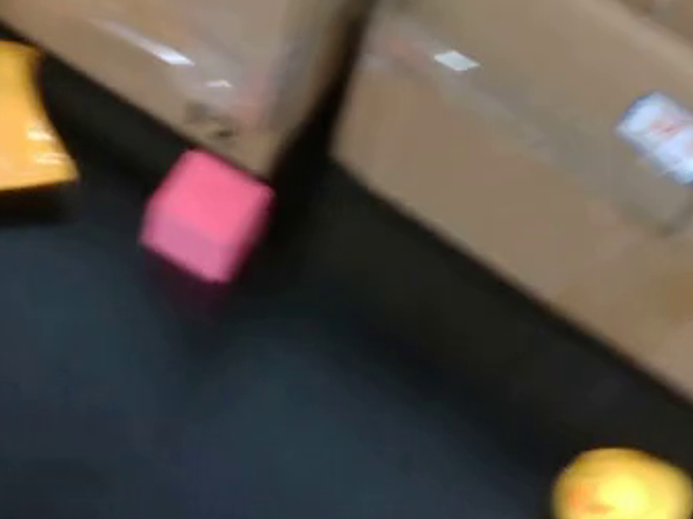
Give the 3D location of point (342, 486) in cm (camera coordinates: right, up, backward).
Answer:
(-0.2, -9.4, -52.0)

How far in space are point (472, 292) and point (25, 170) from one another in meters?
0.209

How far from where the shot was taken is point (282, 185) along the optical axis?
23.44 inches

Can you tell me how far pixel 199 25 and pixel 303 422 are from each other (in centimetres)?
18.1

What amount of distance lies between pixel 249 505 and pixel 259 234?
13.1 centimetres

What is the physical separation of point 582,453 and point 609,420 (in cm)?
2.3

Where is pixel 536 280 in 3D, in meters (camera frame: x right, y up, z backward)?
(0.091, -0.010, -0.595)

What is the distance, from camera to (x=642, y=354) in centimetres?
58.2

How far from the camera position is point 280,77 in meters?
0.548

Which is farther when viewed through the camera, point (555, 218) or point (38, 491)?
point (555, 218)

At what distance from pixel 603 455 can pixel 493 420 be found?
49 millimetres

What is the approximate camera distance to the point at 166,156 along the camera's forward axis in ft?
1.937

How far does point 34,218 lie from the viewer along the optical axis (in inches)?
22.00

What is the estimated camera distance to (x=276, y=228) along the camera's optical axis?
0.582m

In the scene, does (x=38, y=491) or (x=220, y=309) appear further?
(x=220, y=309)

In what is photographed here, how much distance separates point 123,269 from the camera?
554 millimetres

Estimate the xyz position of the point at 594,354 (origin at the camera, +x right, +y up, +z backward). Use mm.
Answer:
(115, -44, -581)

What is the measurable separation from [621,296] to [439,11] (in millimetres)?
164

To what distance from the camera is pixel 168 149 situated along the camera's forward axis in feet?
1.945

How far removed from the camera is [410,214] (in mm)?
601
